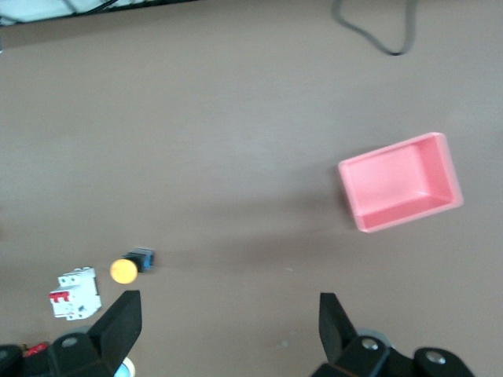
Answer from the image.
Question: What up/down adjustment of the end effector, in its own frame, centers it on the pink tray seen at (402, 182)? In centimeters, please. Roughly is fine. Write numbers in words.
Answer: three centimetres up

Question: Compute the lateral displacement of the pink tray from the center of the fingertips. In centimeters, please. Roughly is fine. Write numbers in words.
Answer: twenty-six centimetres to the right

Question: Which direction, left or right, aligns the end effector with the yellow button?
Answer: left

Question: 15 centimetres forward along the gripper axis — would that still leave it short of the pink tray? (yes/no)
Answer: yes

